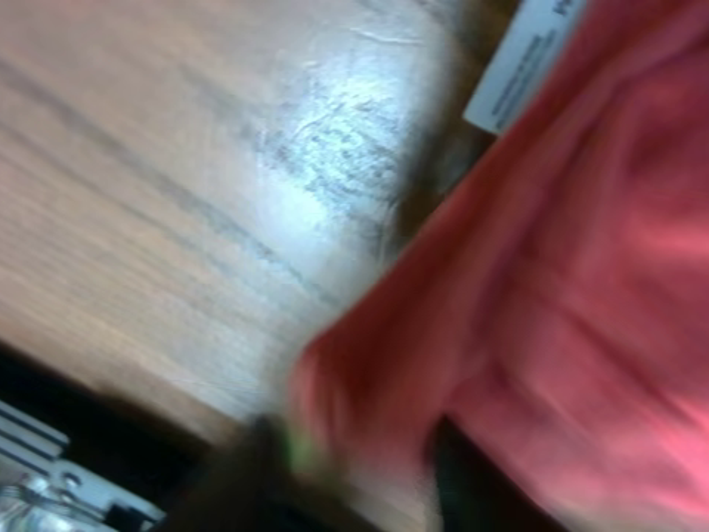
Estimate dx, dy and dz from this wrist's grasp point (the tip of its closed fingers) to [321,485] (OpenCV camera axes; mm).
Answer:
(-14, 63, 117)

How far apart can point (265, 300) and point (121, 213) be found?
0.052m

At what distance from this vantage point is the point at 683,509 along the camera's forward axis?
15.0 centimetres

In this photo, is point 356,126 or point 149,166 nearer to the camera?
point 356,126

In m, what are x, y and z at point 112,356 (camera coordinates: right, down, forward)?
(-0.099, 0.037, 0.195)

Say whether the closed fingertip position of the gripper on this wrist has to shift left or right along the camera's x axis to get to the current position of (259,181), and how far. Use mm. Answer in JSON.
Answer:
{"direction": "left", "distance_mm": 25}

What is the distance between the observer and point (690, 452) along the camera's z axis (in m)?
0.133

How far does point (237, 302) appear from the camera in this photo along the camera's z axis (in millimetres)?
159

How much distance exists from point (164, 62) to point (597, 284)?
0.118 meters

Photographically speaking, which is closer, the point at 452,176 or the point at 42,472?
the point at 452,176

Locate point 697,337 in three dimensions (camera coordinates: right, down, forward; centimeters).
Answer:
(8.4, 1.7, 11.6)

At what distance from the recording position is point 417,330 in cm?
12.6

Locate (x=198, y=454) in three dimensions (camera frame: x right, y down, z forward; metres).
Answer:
(-0.073, 0.088, 0.223)

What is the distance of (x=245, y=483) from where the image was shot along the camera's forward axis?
7.6 centimetres

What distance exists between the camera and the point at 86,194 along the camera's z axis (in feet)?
0.487

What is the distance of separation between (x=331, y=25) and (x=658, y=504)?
6.75 inches

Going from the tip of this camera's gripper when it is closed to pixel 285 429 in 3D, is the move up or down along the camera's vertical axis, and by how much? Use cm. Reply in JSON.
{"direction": "down", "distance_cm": 3.2}

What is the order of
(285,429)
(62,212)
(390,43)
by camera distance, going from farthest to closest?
(285,429)
(62,212)
(390,43)

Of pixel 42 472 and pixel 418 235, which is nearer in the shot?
pixel 418 235

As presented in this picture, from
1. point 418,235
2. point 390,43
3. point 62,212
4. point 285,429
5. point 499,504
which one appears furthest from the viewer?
point 285,429

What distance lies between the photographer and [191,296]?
16.3cm

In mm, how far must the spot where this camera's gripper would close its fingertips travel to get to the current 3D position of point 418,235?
53

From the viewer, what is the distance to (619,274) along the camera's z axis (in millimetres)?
112

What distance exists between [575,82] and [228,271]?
10.9 cm

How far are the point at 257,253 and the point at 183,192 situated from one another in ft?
0.090

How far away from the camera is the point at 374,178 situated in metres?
0.122

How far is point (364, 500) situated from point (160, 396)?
99 millimetres
